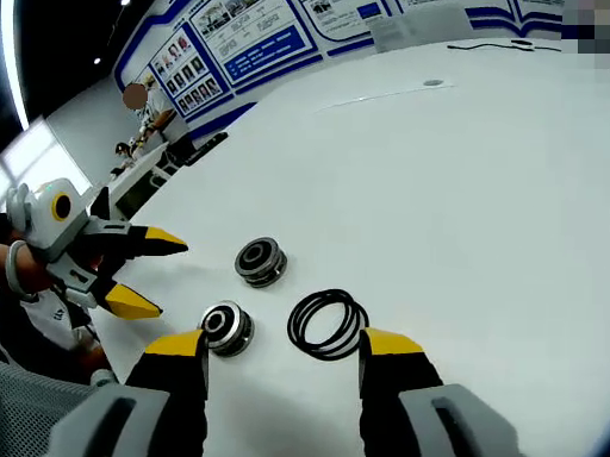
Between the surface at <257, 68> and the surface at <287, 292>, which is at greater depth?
surface at <257, 68>
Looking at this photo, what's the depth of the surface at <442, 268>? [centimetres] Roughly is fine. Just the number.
15
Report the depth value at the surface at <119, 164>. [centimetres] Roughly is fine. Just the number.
346
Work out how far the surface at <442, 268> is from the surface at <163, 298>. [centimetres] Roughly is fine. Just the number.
28
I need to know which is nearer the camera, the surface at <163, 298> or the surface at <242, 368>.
surface at <242, 368>
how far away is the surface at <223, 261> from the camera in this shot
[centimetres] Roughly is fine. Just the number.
25
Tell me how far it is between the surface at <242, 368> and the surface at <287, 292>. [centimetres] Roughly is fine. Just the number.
7
